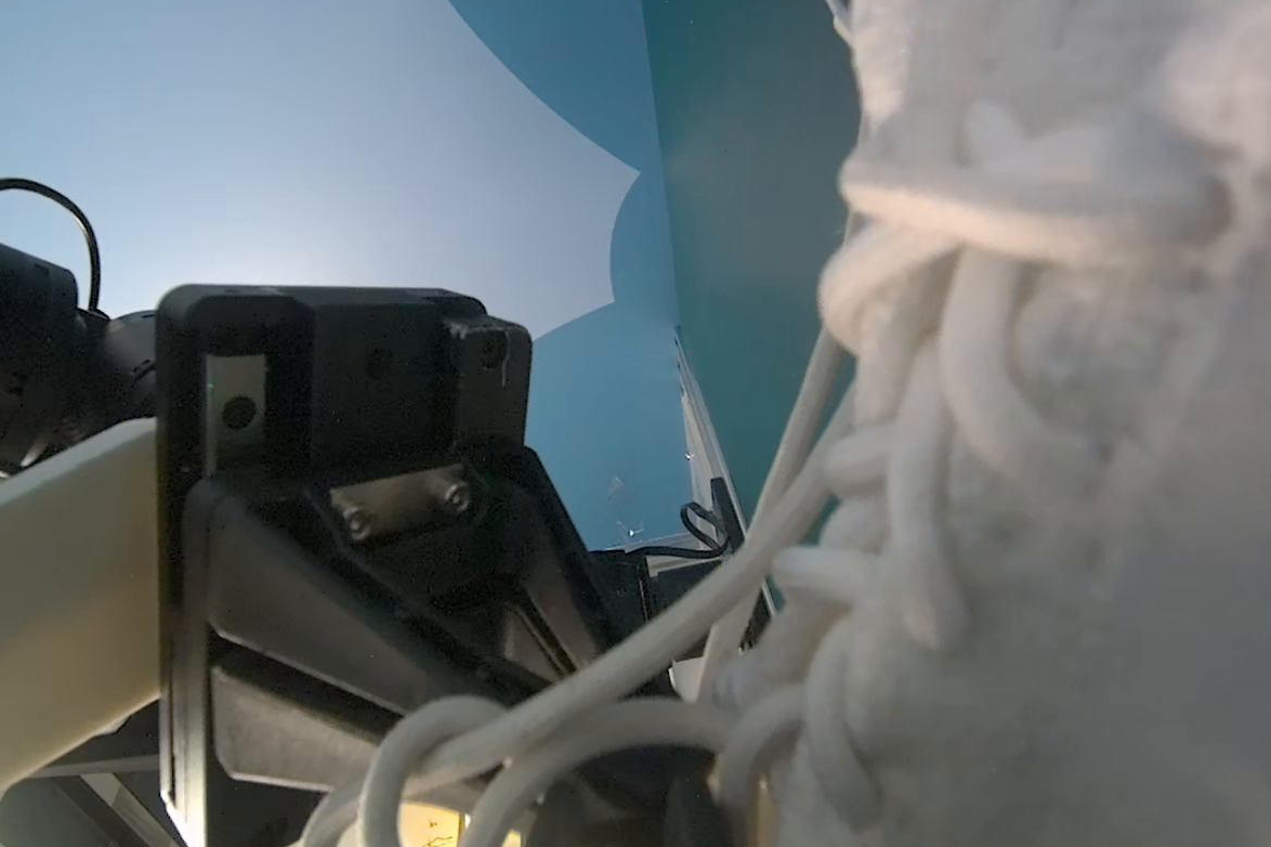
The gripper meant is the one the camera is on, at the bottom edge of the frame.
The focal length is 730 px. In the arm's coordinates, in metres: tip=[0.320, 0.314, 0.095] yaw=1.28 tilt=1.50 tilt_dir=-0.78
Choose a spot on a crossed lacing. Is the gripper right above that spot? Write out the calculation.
Crossed lacing: pixel (1087, 196)
Spot straight below the gripper: (612, 813)
Gap right in the picture ≈ -0.056 m, ignoring height (the point only appears right of the landing spot because of the viewpoint)
Gap up in the picture ≈ 0.047 m
Picture right, in the arm's axes = (cos(yaw), sin(yaw)) = (cos(1.28), sin(1.28)) = (0.287, 0.958)
Picture up, in the arm's axes = (-sin(yaw), cos(yaw)) = (-0.958, 0.287)
Move = gap right * picture right + gap up * picture up = -0.056 * (0.287, 0.958) + 0.047 * (-0.958, 0.287) = (-0.061, -0.040) m
New position = tip + move = (0.320, 0.314) + (-0.061, -0.040) = (0.259, 0.274) m
Length of the move = sqrt((-0.061)^2 + (-0.040)^2) = 0.073 m
Lined up (within 0.02 m)? 0.073 >= 0.02, so no
